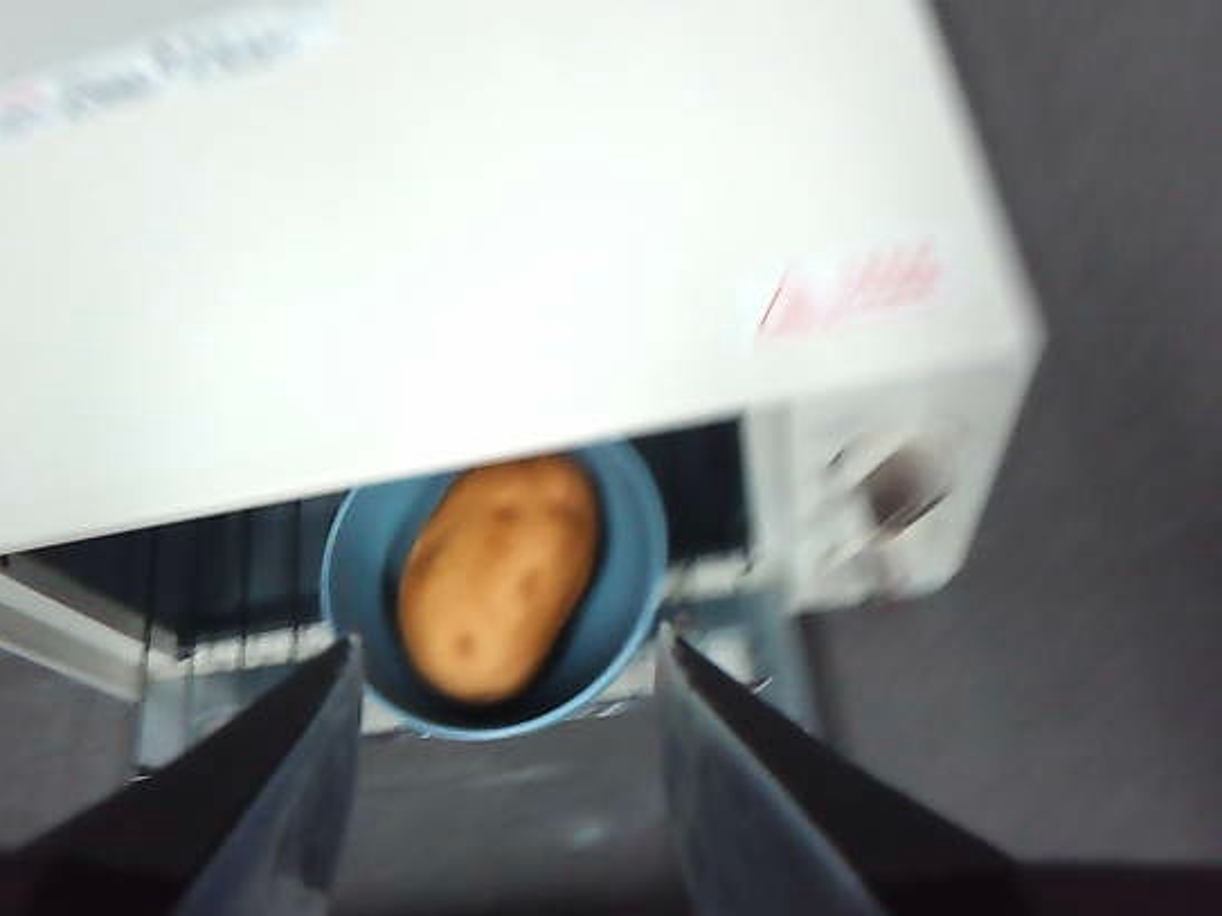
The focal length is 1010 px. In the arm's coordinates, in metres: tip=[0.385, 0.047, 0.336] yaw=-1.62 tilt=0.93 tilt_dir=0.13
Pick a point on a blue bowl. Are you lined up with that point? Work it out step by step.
Blue bowl: at (626, 536)
Spot straight below the gripper: (635, 841)
Gap right in the image ≈ -0.006 m
Gap up in the image ≈ 0.118 m
Image right, in the arm's axes = (cos(yaw), sin(yaw)) = (cos(-1.62), sin(-1.62)) = (-0.049, -0.999)
Image up, in the arm's axes = (-sin(yaw), cos(yaw)) = (0.999, -0.049)
Move = gap right · image right + gap up · image up = -0.006 · (-0.049, -0.999) + 0.118 · (0.999, -0.049) = (0.118, 0.000) m
Goal = tip + move = (0.385, 0.047) + (0.118, 0.000) = (0.503, 0.047) m
Length of the move = √(0.118² + 0.000²) = 0.118 m
Lined up (within 0.02 m)? 0.118 ≥ 0.02, so no
